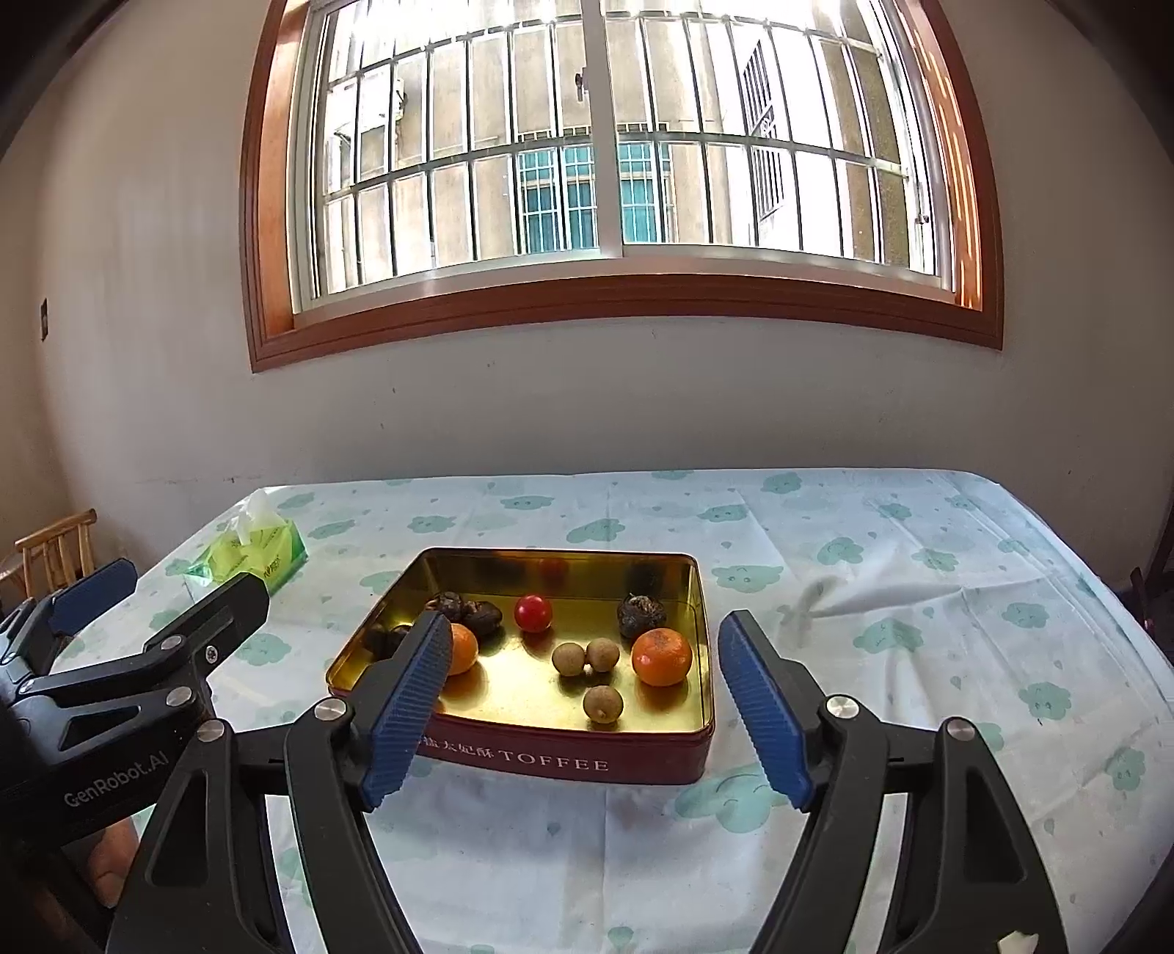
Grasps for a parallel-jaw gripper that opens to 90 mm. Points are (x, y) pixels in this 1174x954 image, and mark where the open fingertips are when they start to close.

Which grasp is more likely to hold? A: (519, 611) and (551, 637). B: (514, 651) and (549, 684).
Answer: A

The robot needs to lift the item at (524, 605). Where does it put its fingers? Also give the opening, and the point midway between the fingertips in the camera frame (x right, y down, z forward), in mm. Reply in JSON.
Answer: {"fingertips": [[511, 637], [557, 608]], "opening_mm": 49, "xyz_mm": [-40, 98, 349]}

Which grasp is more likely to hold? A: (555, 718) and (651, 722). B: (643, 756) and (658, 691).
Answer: A

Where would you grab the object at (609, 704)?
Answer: [[568, 715], [638, 711]]

